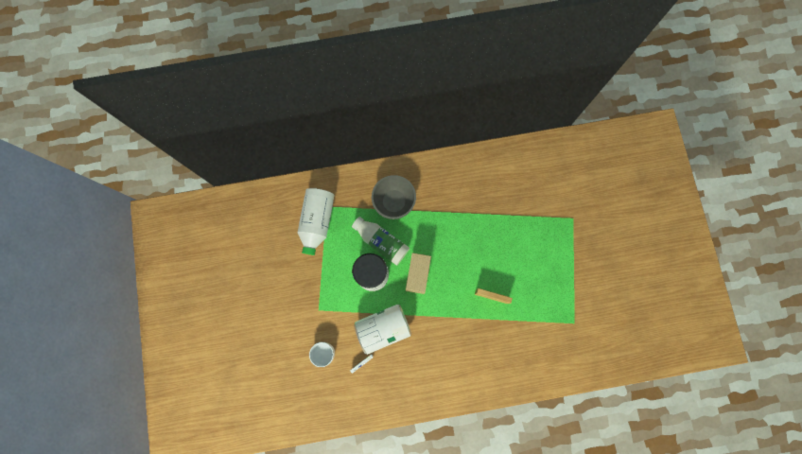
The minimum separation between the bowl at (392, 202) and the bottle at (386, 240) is 22 mm.
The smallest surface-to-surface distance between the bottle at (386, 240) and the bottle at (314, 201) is 53 mm.
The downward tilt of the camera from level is 79°.
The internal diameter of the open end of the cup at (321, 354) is 50 mm.
